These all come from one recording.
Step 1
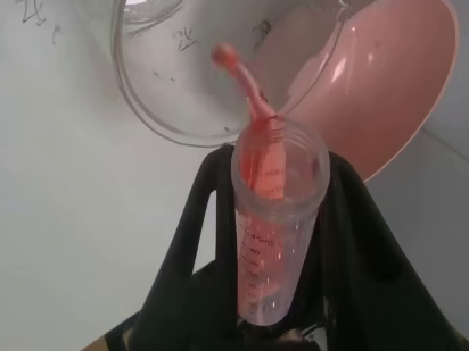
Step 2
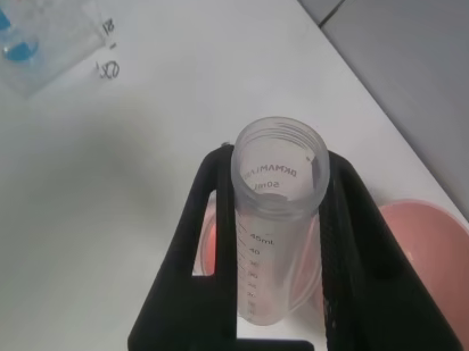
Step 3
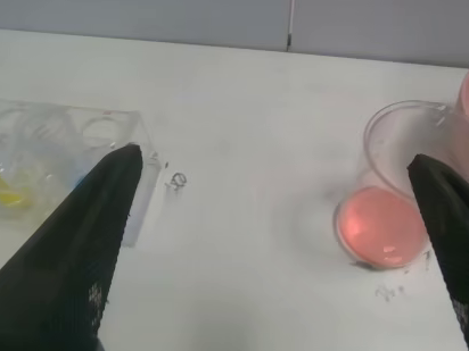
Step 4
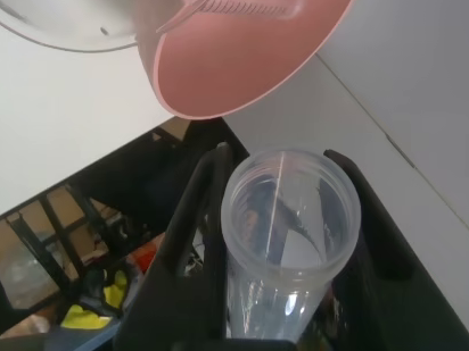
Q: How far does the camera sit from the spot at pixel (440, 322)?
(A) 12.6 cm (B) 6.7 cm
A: (B) 6.7 cm
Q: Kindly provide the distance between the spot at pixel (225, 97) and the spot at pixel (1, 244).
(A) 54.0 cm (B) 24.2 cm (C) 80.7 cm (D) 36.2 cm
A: (C) 80.7 cm
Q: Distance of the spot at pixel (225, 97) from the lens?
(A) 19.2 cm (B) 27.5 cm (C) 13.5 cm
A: (B) 27.5 cm
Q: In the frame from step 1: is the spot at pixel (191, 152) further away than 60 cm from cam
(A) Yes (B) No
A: (B) No
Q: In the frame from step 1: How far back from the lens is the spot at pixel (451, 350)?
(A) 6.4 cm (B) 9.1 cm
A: (A) 6.4 cm
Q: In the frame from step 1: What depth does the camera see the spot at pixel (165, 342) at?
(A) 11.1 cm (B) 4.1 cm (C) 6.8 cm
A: (C) 6.8 cm
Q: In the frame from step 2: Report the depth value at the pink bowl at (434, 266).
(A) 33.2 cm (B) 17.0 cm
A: (A) 33.2 cm
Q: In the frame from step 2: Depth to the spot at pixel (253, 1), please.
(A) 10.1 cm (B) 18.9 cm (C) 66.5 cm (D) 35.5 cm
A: (D) 35.5 cm
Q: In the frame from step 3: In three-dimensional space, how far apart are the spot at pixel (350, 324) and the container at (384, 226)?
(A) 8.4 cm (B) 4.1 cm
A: (A) 8.4 cm
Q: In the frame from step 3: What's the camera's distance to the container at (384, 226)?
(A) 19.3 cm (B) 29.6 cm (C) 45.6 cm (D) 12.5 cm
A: (B) 29.6 cm
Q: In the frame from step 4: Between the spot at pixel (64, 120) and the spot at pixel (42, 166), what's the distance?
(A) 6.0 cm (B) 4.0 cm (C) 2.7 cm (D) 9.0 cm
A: (A) 6.0 cm
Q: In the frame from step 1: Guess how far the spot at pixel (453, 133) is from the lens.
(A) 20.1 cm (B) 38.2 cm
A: (B) 38.2 cm
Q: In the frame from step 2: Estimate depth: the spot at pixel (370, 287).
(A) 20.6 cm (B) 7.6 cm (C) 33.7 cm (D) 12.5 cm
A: (B) 7.6 cm
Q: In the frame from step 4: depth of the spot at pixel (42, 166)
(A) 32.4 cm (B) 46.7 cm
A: (A) 32.4 cm
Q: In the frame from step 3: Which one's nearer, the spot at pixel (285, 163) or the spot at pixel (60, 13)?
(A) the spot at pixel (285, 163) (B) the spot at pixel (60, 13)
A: (A) the spot at pixel (285, 163)
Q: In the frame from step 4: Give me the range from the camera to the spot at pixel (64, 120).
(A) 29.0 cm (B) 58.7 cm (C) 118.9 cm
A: (A) 29.0 cm
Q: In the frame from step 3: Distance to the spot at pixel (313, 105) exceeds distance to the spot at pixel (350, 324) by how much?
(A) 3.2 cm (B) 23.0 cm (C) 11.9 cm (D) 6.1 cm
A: (C) 11.9 cm
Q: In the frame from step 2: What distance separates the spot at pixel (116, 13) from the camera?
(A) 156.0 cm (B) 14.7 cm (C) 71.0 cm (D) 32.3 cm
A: (D) 32.3 cm
